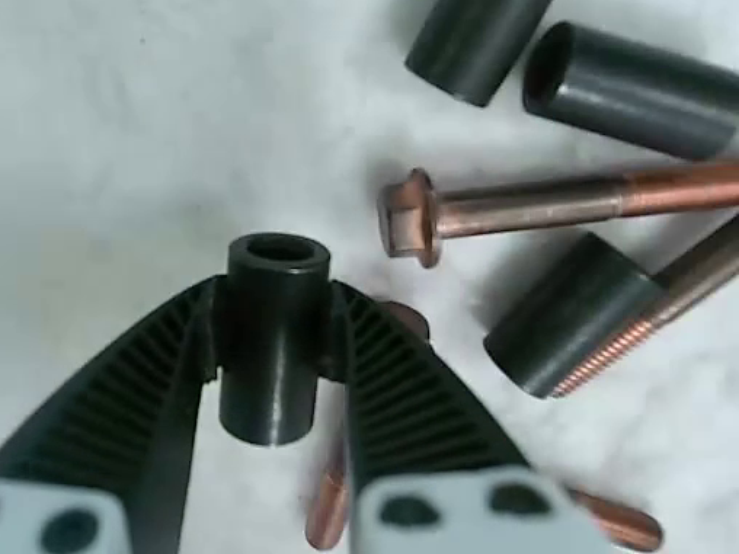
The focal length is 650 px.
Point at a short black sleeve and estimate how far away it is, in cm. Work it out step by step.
Position in the image: (274, 349)
Edge pixels: (258, 444), (284, 234)
Apparent span = sqrt((284 - 258)^2 + (444 - 234)^2) = 212 px
Real span ≈ 4.1 cm
Distance = focal length * real span / apparent span = 650 * 4.1 / 212 = 12.6 cm
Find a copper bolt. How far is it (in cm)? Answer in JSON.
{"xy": [536, 205], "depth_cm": 13.2}
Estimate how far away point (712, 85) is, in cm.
11.6
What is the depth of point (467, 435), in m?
0.090
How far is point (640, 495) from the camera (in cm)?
17.2
